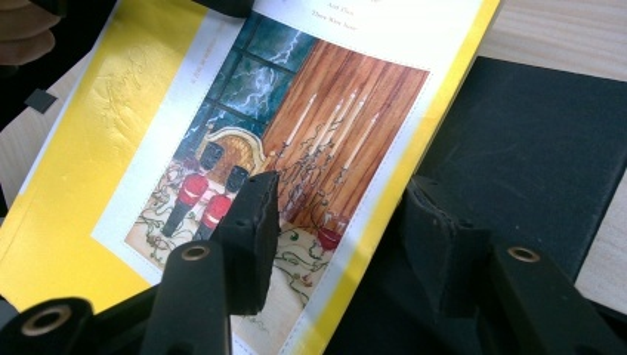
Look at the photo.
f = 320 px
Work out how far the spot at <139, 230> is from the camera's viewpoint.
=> 130 millimetres
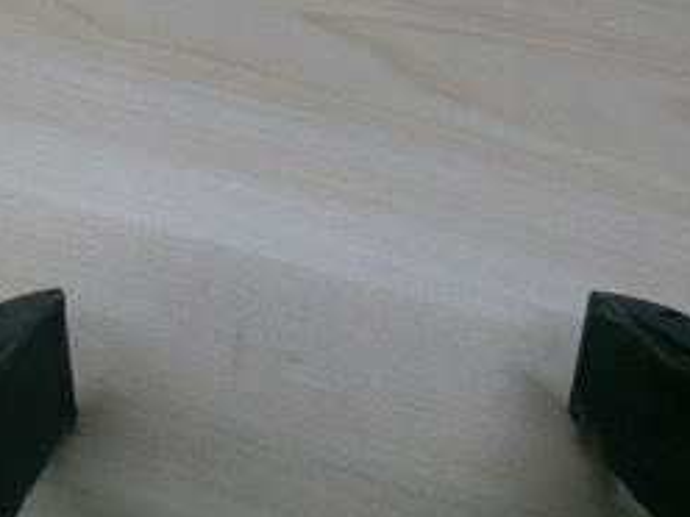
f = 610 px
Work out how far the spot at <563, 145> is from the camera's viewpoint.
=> 136 millimetres
